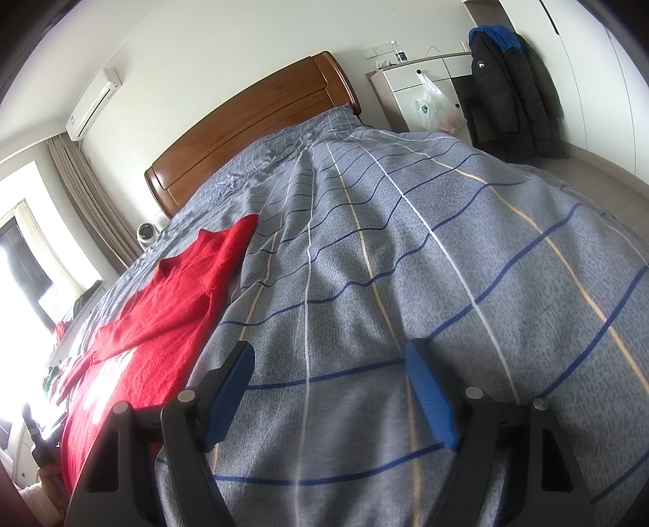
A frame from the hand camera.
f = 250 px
- point column 346, row 376 depth from viewpoint (cm): 10.4
- point column 314, row 292-point column 255, row 404 closer to camera: point column 255, row 404
- depth reading for point column 196, row 101 (cm): 137.9
- estimated 3D distance, point column 314, row 292 to point column 311, row 363 (cm): 5.2
- point column 215, row 204 or point column 311, row 363 in front: point column 311, row 363
- camera-to-point column 336, row 108 distance (cm): 128.7
- measured distance point column 215, row 204 to point column 255, row 404 (cm): 108.7
- Distance (point column 196, row 101, point column 336, row 108) (cm): 114.0
